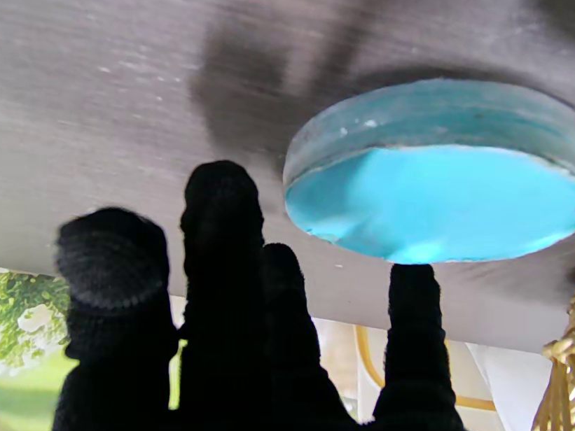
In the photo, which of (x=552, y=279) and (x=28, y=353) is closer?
(x=552, y=279)

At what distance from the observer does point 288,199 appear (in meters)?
0.119

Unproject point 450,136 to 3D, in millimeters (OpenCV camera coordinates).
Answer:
(34, -17, 81)

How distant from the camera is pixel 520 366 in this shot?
479 mm

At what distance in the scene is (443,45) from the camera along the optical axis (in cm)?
7.6

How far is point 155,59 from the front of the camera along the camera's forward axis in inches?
3.48

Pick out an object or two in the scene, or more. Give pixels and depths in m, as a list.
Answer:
- blue culture dish [439,192]: 0.102 m

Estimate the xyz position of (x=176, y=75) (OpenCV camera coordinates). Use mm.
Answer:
(-27, -35, 93)

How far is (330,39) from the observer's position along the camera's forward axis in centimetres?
7.8

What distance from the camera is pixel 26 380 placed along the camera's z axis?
393mm

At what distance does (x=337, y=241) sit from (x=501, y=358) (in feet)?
1.489

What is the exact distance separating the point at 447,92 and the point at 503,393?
50.8cm

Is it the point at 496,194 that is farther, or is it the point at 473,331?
the point at 473,331

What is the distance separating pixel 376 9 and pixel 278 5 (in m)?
0.018

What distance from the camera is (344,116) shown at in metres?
0.092

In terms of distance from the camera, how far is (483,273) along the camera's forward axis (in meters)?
0.217

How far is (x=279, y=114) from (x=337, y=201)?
0.031 metres
